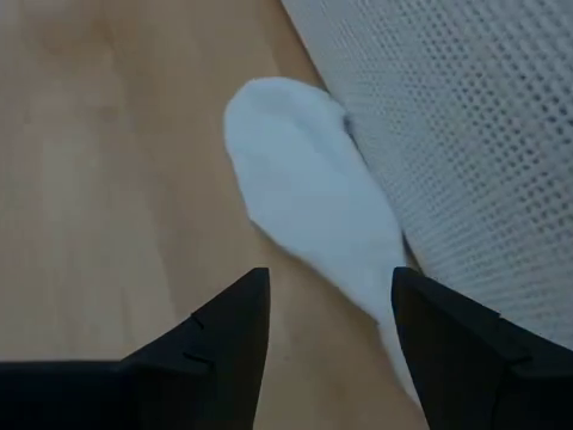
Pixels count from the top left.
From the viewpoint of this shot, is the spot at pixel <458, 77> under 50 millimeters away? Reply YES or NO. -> NO
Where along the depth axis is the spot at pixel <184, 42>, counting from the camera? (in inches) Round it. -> I'd estimate 9 inches.
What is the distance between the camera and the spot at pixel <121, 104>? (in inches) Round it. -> Approximately 8 inches.
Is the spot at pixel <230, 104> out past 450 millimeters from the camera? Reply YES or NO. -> NO
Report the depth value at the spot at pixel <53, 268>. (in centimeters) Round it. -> About 16 centimeters.
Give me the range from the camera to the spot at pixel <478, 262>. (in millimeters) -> Roughly 152 millimeters from the viewpoint.
